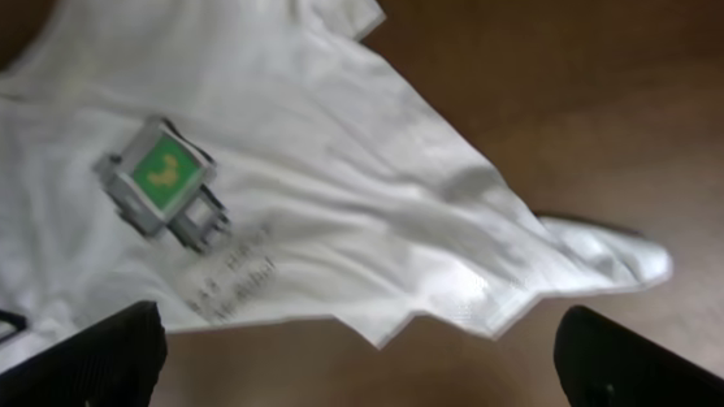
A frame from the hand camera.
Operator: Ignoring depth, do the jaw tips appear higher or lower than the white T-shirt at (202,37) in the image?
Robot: lower
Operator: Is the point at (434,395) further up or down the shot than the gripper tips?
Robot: down
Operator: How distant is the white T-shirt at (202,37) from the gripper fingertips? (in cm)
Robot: 39.1
